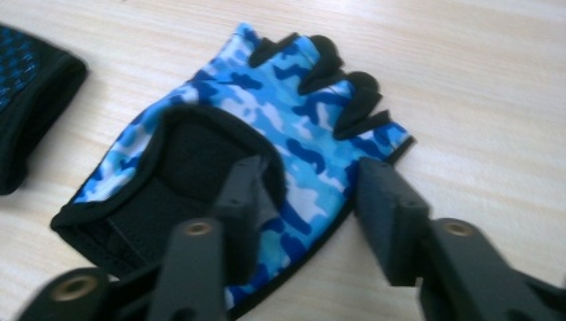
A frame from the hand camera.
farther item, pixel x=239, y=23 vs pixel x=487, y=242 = pixel x=239, y=23
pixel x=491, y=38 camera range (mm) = 136
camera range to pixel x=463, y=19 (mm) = 140
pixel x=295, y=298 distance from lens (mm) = 106
